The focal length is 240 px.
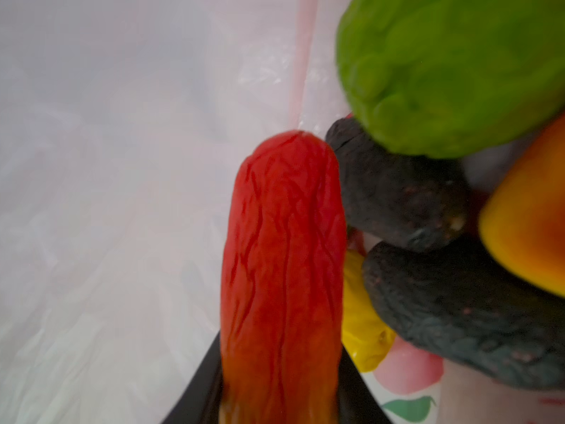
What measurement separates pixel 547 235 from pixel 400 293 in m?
0.055

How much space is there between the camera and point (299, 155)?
7.1 centimetres

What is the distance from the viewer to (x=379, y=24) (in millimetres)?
63

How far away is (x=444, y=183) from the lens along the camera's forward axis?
92mm

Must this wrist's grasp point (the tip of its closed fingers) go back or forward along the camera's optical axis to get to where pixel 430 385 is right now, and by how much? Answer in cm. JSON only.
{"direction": "forward", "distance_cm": 6.4}

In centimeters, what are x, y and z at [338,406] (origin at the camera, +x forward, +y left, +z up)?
(6.6, -1.5, -4.9)

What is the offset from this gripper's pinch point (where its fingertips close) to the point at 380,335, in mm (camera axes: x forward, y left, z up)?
(56, -64, -25)

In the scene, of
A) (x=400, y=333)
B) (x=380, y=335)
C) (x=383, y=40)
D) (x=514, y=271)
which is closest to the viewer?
(x=383, y=40)

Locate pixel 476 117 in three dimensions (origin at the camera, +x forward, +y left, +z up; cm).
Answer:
(6.3, -5.1, 2.3)

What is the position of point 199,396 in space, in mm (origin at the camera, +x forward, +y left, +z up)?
(62, 22, -44)

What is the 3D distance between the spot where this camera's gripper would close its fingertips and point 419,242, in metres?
0.069

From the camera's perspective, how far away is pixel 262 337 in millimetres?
64

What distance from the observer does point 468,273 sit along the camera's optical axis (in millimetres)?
97

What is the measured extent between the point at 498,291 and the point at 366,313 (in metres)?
0.075

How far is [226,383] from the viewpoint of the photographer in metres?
0.068

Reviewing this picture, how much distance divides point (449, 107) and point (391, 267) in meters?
0.074

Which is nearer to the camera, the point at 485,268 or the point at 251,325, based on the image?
the point at 251,325

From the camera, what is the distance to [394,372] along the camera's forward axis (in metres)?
0.175

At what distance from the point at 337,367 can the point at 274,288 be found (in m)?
0.029

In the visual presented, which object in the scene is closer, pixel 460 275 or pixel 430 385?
pixel 460 275

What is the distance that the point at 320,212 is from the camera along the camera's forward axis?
7.0cm

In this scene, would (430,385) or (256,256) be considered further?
(430,385)

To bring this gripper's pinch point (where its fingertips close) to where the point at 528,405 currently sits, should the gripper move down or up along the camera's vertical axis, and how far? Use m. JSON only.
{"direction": "down", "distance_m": 0.029}

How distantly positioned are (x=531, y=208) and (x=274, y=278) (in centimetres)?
7.3

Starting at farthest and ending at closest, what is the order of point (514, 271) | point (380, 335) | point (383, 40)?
point (380, 335) > point (514, 271) > point (383, 40)

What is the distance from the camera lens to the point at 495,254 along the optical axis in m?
0.087

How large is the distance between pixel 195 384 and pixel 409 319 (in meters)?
0.093
